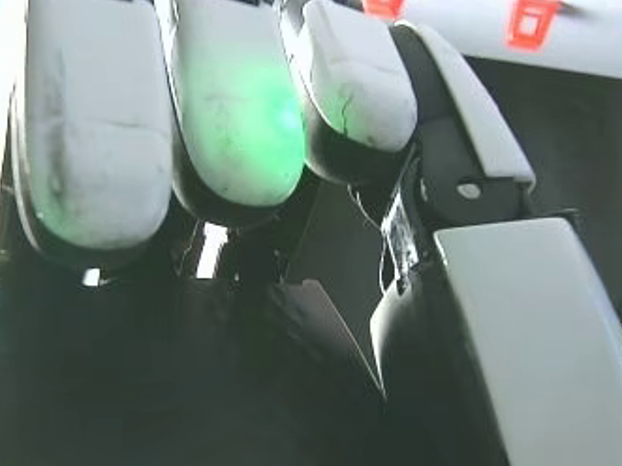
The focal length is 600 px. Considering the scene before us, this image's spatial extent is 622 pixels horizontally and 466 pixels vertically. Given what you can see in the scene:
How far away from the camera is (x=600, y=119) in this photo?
960mm

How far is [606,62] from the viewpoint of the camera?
2.239 feet

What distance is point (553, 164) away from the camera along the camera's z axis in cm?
97.4

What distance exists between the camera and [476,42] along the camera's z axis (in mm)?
729
